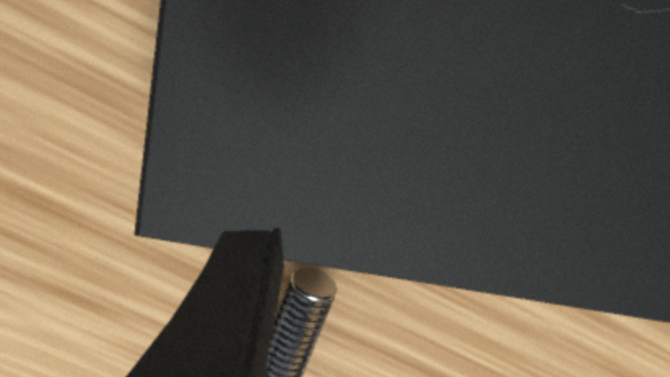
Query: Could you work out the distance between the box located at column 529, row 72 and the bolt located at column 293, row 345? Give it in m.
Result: 0.062
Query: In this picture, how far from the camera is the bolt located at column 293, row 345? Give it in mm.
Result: 148
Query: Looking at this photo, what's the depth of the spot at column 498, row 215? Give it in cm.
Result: 12.2
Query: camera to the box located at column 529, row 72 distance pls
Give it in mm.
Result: 112
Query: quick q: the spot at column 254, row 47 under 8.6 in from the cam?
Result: Yep
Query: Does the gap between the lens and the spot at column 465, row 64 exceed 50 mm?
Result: Yep
